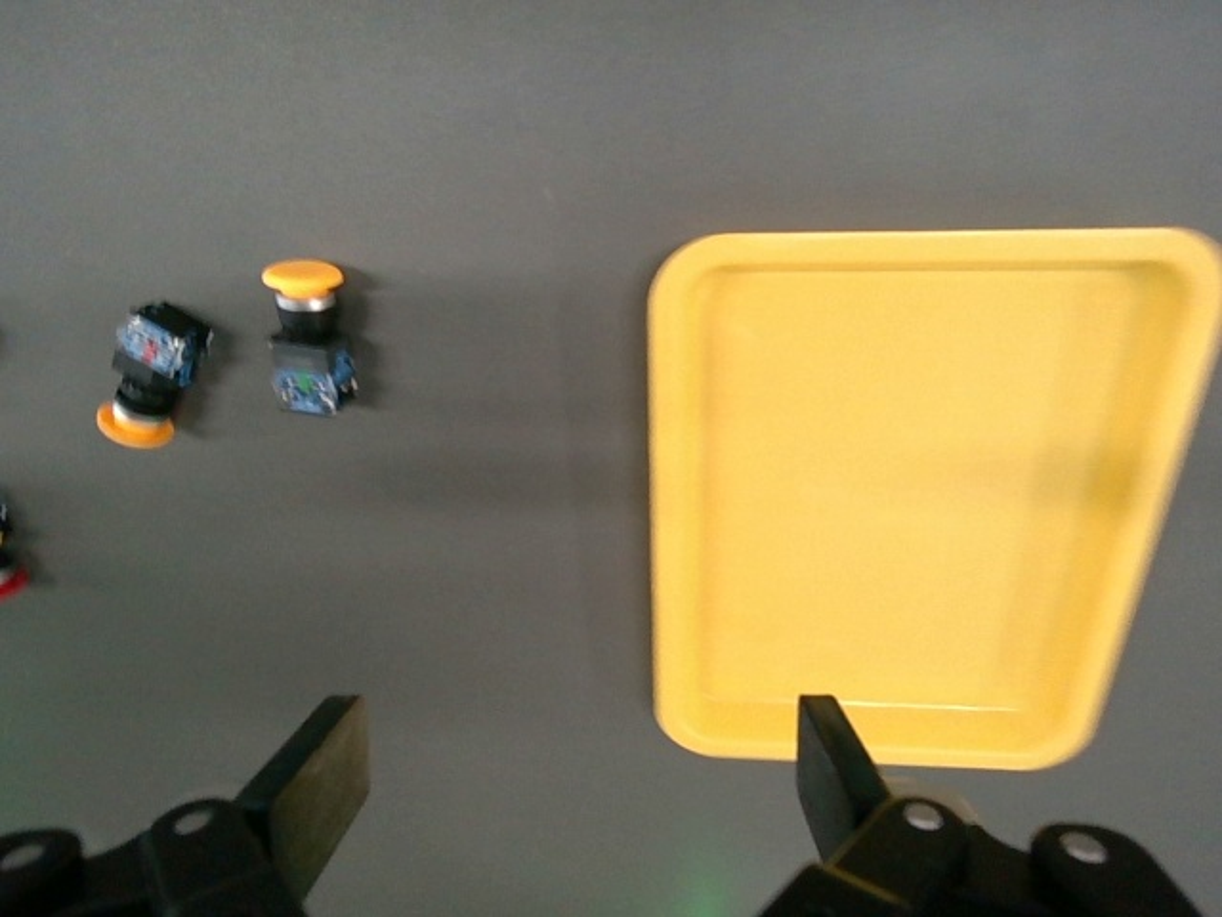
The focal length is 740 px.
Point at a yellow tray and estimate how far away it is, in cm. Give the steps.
Position in the image: (919, 434)
Edges: (652, 498), (1167, 498)
Size in pixels = 1167 - 652 = 515 px
Actual size ~ 26.9 cm
Distance from the camera = focal length * actual size / size in pixels = 740 * 26.9 / 515 = 38.7 cm
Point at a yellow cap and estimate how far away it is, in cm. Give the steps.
Position in the image: (294, 277)
Edges: (262, 279), (342, 279)
Size in pixels = 342 - 262 = 80 px
Actual size ~ 3.9 cm
Distance from the camera = focal length * actual size / size in pixels = 740 * 3.9 / 80 = 36.1 cm
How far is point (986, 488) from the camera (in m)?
0.416
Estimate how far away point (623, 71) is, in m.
0.347
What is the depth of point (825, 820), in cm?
12.7
